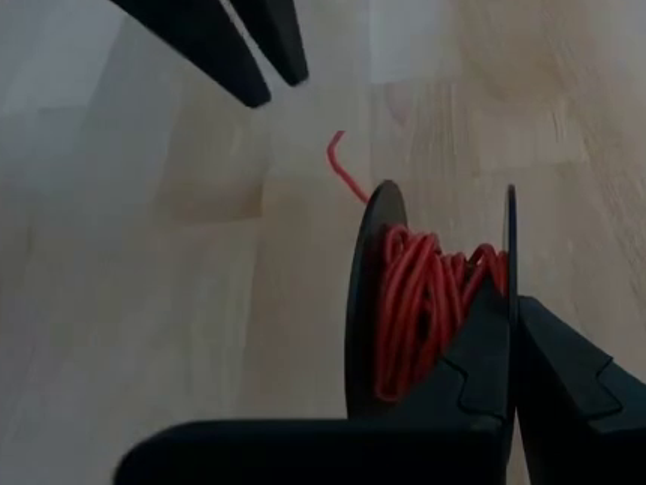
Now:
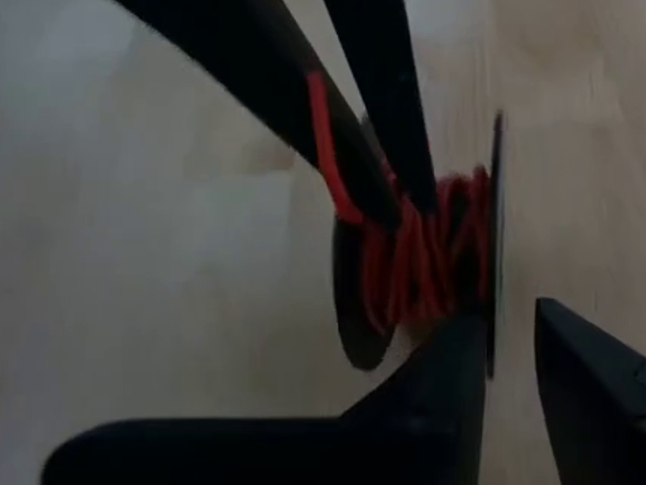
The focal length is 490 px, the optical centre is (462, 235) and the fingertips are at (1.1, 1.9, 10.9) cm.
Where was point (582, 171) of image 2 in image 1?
[547, 209]
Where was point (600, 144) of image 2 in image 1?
[566, 184]
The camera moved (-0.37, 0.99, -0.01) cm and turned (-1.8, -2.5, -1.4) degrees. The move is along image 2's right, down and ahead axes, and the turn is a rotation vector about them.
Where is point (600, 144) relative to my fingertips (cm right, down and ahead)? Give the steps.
Match in image 1: (566, 184)
Lens distortion: small
Corrected for the turn = (566, 184) rotated by (1.8, 2.5, 1.4) degrees = (590, 171)
Parallax in y = 171 − 144 = 27 px
Pixels from centre = 171 − 235 = -64 px
Depth = (focal length × move down − pixels from centre × move ahead) / parallax = (490 × 0.99 − (-64) × (-0.01)) / 27 = (485.1 − 0.64) / 27 = 484.46 / 27 = 17.9 cm
Right of the camera = (x − centre x) × depth / focal length = (600 − 462) × 17.9 / 490 = 5.0 cm
Down from the camera = (y − centre y) × depth / focal length = (144 − 235) × 17.9 / 490 = -3.3 cm
From the fingertips = (right, down, depth) − fingertips = (5.0, -3.3, 17.9) − (1.1, 1.9, 10.9) = (3.9, -5.2, 7.0) cm
Between the fingers? no
